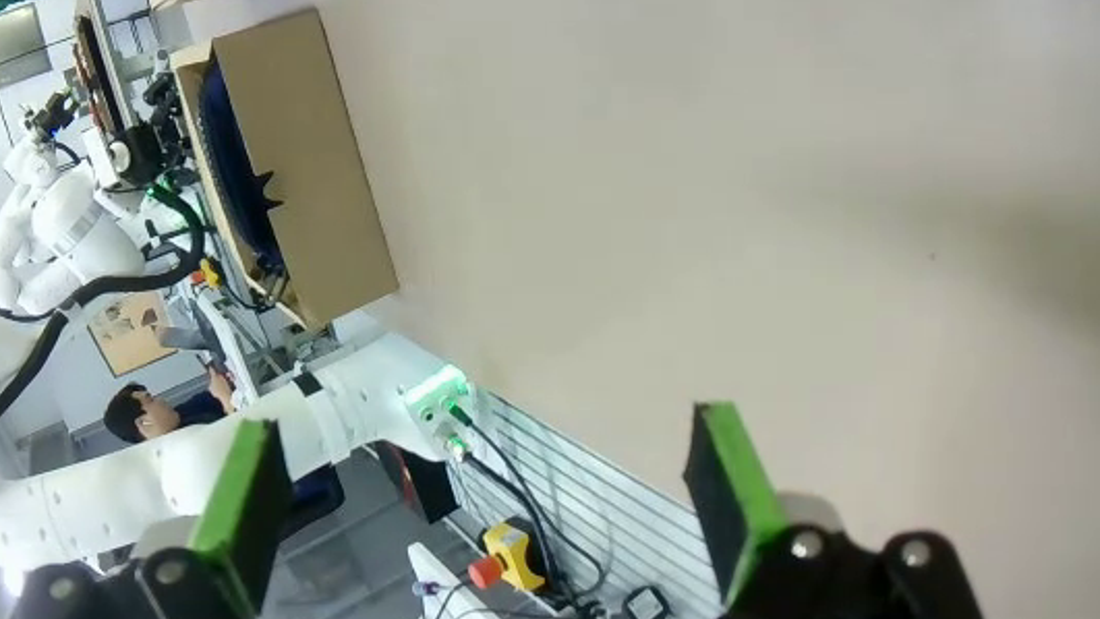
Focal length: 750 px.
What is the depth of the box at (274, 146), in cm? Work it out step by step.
Real size ≈ 23.3 cm
Opposite edges: (241, 34), (326, 322)
Apparent size = sqrt((326 - 241)^2 + (322 - 34)^2) = 300 px
Distance = focal length * real size / apparent size = 750 * 23.3 / 300 = 58.2 cm
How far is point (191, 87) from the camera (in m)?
0.677
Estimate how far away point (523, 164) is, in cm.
39.3
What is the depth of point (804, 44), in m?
0.221
